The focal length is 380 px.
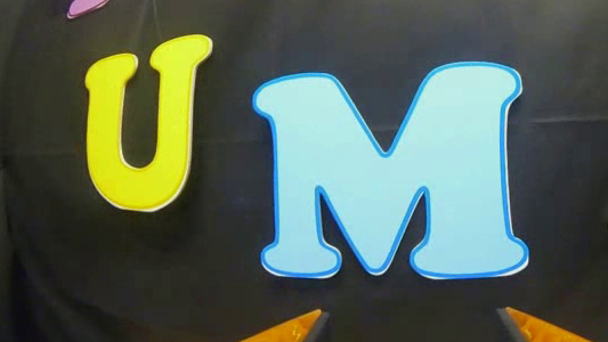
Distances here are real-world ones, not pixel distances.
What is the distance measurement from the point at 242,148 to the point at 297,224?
0.136 m

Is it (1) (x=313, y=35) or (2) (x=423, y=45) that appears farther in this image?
(1) (x=313, y=35)

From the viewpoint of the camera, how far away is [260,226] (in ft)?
1.608

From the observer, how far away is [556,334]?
9.5 centimetres

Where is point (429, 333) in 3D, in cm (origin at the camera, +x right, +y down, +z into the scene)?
(15.7, 25.7, 43.2)

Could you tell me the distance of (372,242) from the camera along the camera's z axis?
421mm

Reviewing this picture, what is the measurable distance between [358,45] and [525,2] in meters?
0.226

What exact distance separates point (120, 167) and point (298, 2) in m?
0.403

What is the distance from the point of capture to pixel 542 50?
34.5cm

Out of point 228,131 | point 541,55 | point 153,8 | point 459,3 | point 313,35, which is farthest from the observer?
point 153,8

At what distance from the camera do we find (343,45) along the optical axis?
0.433 meters

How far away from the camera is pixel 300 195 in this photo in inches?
17.79

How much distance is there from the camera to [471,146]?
373 mm

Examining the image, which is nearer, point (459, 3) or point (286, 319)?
point (459, 3)

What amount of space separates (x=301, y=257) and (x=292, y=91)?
23.7cm

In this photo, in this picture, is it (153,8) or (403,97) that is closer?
(403,97)

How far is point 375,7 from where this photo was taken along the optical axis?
418mm

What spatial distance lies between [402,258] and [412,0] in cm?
36.9

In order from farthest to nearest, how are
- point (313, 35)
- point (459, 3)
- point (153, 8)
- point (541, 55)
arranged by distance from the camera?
point (153, 8) → point (313, 35) → point (459, 3) → point (541, 55)

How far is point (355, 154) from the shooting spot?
0.421m

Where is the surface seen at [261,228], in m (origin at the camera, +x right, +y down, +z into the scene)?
(-0.060, 0.088, 0.490)

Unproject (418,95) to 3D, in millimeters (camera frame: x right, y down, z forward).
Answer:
(129, -100, 394)

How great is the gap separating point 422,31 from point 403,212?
0.252 meters
